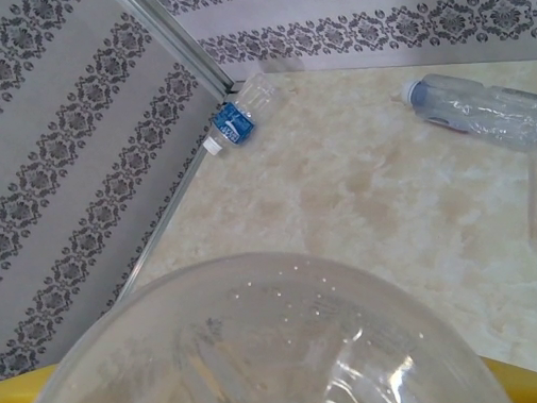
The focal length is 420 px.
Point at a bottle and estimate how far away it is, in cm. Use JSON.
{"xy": [515, 118], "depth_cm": 44.6}
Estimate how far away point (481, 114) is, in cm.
47.3
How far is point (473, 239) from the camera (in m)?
0.451
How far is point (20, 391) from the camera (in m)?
0.070
